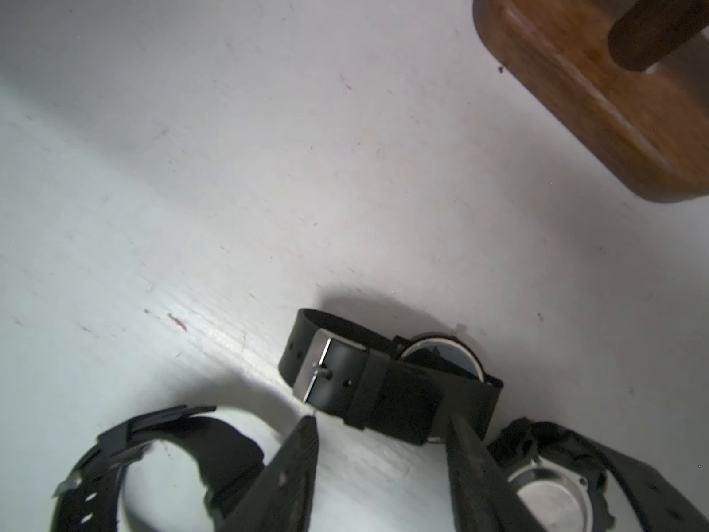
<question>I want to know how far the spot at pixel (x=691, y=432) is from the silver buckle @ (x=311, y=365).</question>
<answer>Approx. 165 mm.</answer>
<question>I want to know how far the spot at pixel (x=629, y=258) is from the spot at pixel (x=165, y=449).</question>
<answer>Approx. 210 mm.</answer>
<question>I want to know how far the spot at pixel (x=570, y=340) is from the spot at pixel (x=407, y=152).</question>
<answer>Approx. 103 mm.</answer>
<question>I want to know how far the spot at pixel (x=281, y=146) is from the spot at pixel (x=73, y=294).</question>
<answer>Approx. 103 mm.</answer>
